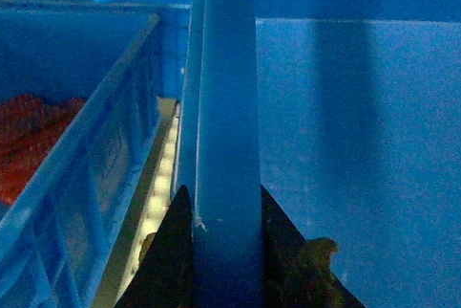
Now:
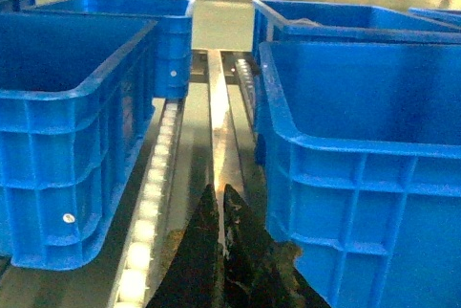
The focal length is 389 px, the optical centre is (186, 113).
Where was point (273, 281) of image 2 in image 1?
on the gripper
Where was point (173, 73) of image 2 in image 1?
[182, 70]
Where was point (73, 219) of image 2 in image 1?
out of view
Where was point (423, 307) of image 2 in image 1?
out of view
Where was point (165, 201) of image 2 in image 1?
hidden
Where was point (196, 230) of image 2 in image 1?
on the gripper
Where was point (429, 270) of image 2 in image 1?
out of view
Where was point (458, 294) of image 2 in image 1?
out of view
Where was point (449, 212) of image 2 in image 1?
out of view
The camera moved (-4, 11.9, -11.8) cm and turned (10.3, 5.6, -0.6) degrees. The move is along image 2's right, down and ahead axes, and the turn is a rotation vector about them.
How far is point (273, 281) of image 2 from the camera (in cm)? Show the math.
In image 1: it moves with the camera, so can't triangulate
Estimated depth ~ 7.0 cm
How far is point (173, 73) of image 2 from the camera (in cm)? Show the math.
In image 1: (182, 70)
Lens distortion: small
Without the rotation = (182, 70) rotated by (-10.3, -5.6, 0.6) degrees = (144, 140)
Disparity in y = 140 - 73 = 67 px
Pixels from centre = 140 - 113 = 27 px
Depth = (focal length * move down - pixels from centre * move ahead) / disparity = (389 * 11.9 - 27 * (-11.8)) / 67 = (4629.1 - (-318.6)) / 67 = 4947.7 / 67 = 73.8 cm
